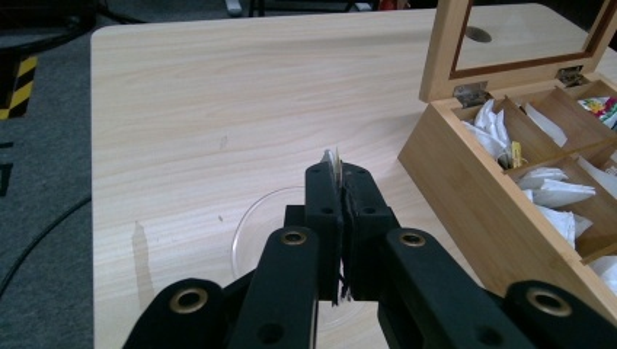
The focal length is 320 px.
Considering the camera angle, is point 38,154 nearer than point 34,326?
No

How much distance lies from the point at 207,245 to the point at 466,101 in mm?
247

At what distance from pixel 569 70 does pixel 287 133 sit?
0.294 meters

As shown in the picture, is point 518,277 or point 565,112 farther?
point 565,112

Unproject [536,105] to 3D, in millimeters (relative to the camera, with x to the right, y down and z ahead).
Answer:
(227, -69, 313)

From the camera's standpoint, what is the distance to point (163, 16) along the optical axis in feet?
5.055

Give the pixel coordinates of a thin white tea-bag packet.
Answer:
[333,157]

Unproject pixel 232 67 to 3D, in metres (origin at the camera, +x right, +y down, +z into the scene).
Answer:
(-0.090, -0.127, 0.372)

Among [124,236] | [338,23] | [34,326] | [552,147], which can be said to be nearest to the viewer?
[124,236]

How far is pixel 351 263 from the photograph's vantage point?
83 mm

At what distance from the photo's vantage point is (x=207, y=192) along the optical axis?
26.7 cm

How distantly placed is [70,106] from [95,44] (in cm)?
96.4

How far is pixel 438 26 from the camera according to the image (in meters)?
0.238

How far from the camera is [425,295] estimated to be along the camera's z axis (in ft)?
0.182

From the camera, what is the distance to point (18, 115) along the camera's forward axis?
1.060 m

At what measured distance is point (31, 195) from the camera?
897 millimetres

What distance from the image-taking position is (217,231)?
0.248 m

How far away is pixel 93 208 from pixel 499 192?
0.997ft
